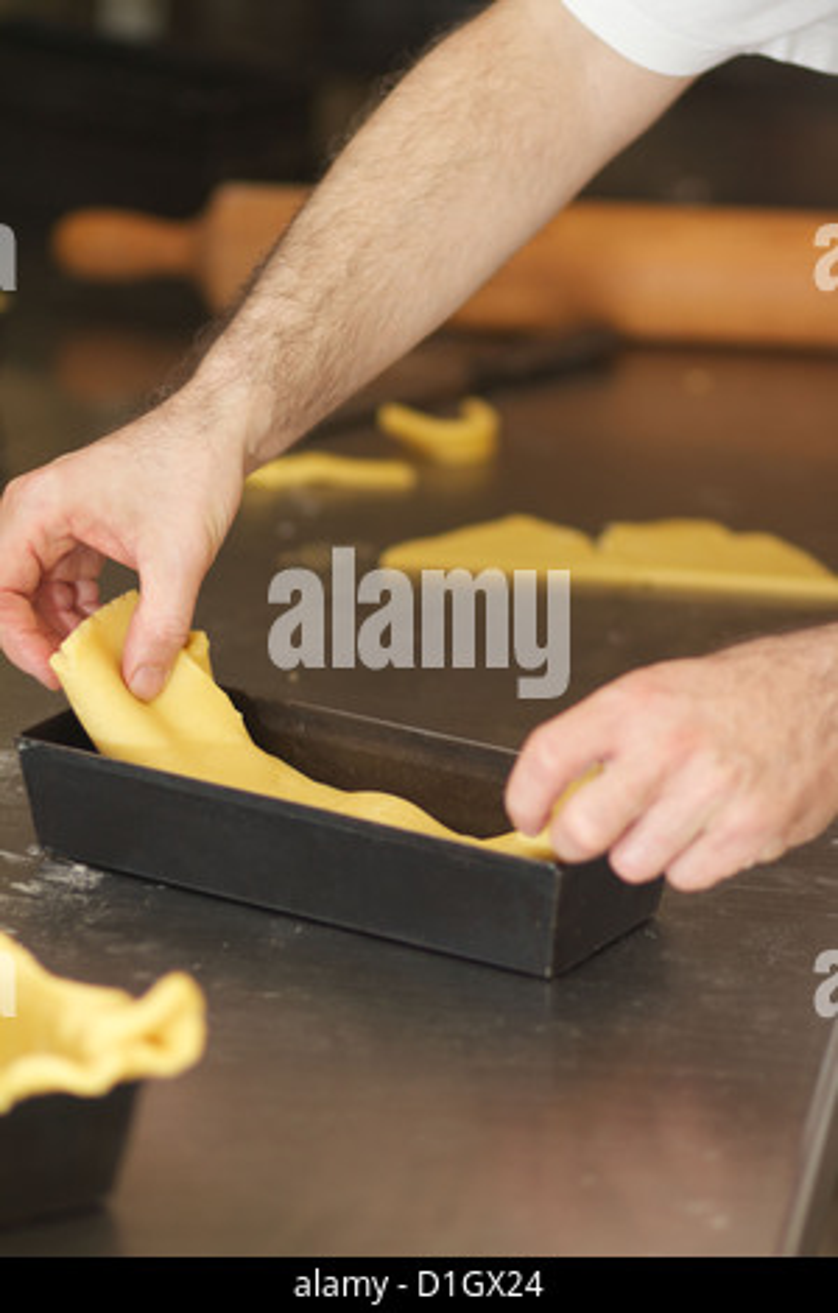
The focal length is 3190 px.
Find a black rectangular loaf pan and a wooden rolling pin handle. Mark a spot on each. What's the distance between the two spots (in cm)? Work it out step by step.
Black rectangular loaf pan: pixel (336, 845), depth ≈ 117.7 cm
Wooden rolling pin handle: pixel (124, 247), depth ≈ 240.9 cm
Offset in the image plane ≈ 42.4 cm
Depth offset = 240.9 − 117.7 = 123.2 cm
Straight-line distance = √(offset in the image plane² + depth offset²) = √(42.4² + 123.2²) = 130.3 cm
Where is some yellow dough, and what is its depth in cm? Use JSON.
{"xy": [210, 733], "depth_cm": 127.7}
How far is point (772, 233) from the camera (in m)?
2.315
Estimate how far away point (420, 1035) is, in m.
1.141
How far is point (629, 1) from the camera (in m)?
1.471
